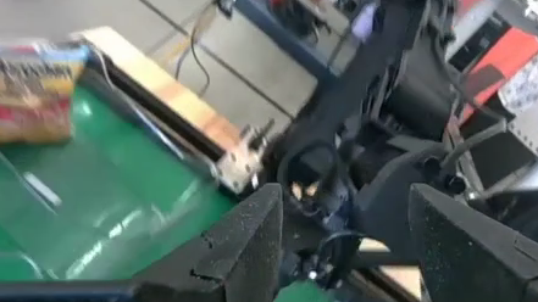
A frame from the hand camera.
[request] Does the end effector have to travel left to line up with the red Maruchan noodle packet at x=5, y=83?
[reply] yep
[request] Project the fingertip-to-red Maruchan noodle packet at x=5, y=83 vector onto the approach axis: how long is it? Use cm. Reply in plain English.
[reply] 27.3 centimeters from the fingertips.
